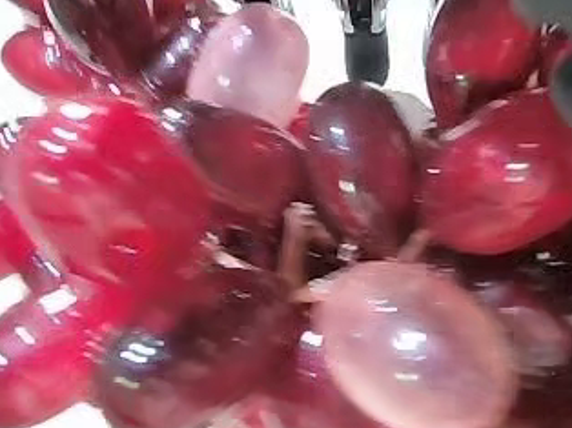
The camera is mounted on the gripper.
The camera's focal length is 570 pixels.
Q: What's the z-distance of the spot at (152, 425) from the camera?
A: 9.4 cm
Q: Compare the spot at (75, 356) with the spot at (563, 148): which one is closer to the camera?
A: the spot at (563, 148)
Q: Guess how far the spot at (139, 387) is from the lens.
A: 9.3 cm
Q: Say how far the spot at (563, 148) is from the spot at (75, 356).
A: 8.6 cm
